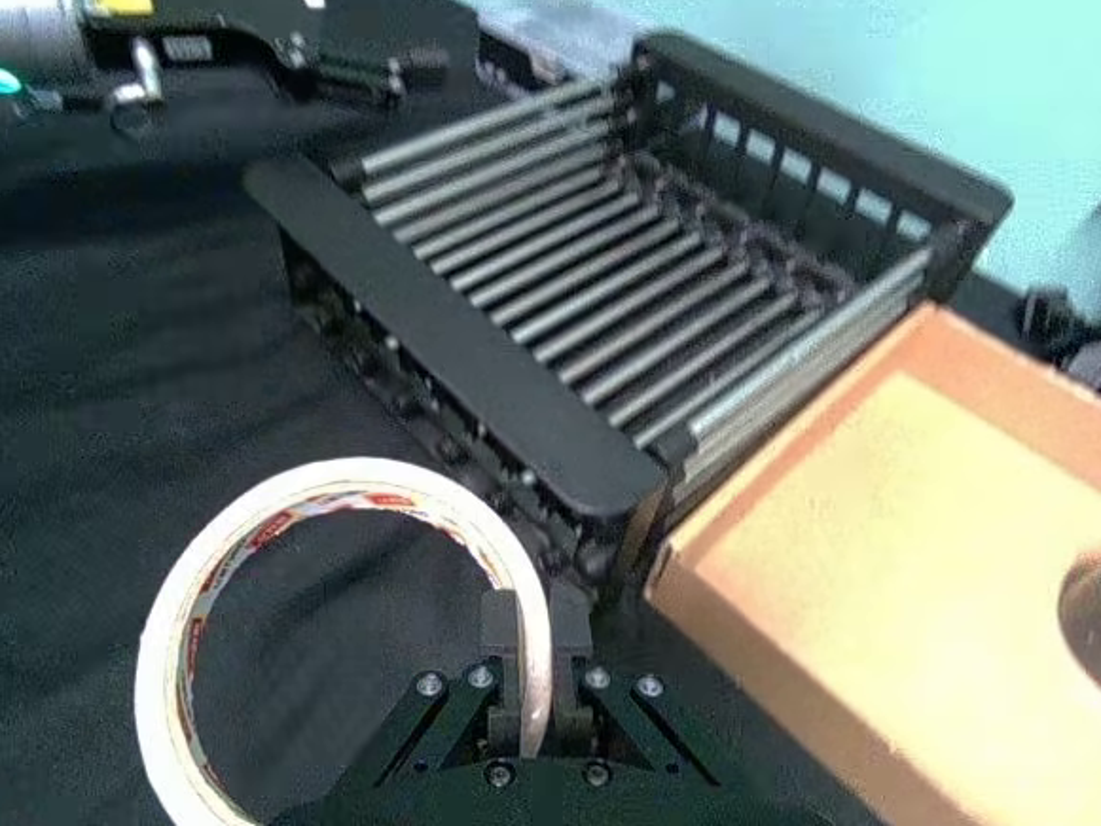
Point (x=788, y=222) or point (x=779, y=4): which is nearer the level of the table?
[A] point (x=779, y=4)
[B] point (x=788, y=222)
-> B
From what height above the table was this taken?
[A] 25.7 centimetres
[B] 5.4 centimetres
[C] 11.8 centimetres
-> A
